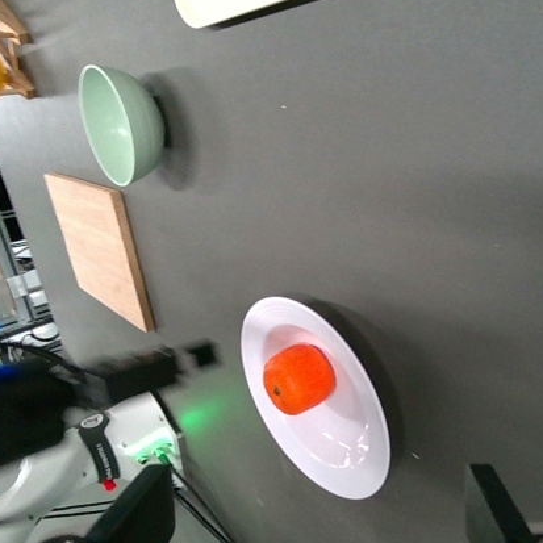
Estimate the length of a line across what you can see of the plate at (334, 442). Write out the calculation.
Actual span ≈ 21.6 cm
Opposite edges: (266, 299), (365, 498)
Apparent span = √((365 − 266)² + (498 − 299)²) = 222 px
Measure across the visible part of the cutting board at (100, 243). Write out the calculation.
Actual span ≈ 24.6 cm
Opposite edges: (81, 180), (123, 317)
Apparent span = √((123 − 81)² + (317 − 180)²) = 143 px
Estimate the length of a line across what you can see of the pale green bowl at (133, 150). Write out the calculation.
Actual span ≈ 12.7 cm
Opposite edges: (93, 65), (147, 172)
Apparent span = √((147 − 93)² + (172 − 65)²) = 120 px
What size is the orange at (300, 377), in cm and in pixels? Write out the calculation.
Actual span ≈ 6.6 cm
Opposite edges: (269, 394), (328, 362)
Apparent span = √((328 − 269)² + (394 − 362)²) = 67 px
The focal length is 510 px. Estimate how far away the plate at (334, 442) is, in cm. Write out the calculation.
Distance = focal length × actual span ÷ apparent span = 510 × 21.6 ÷ 222 = 49.6 cm
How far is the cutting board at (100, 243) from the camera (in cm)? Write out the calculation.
Distance = focal length × actual span ÷ apparent span = 510 × 24.6 ÷ 143 = 87.7 cm
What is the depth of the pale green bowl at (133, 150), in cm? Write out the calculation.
Distance = focal length × actual span ÷ apparent span = 510 × 12.7 ÷ 120 = 54.0 cm
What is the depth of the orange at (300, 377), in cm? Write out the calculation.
Distance = focal length × actual span ÷ apparent span = 510 × 6.6 ÷ 67 = 50.2 cm
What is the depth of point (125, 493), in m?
0.130
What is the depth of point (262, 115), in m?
0.464
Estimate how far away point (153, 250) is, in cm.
75.4
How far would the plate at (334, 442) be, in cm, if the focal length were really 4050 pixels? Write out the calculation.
Distance = focal length × actual span ÷ apparent span = 4050 × 21.6 ÷ 222 = 394.1 cm
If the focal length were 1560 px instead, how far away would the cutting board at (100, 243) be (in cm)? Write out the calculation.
Distance = focal length × actual span ÷ apparent span = 1560 × 24.6 ÷ 143 = 268.4 cm
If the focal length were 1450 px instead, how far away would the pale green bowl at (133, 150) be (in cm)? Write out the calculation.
Distance = focal length × actual span ÷ apparent span = 1450 × 12.7 ÷ 120 = 153.5 cm
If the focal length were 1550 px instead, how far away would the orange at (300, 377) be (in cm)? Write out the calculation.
Distance = focal length × actual span ÷ apparent span = 1550 × 6.6 ÷ 67 = 152.7 cm
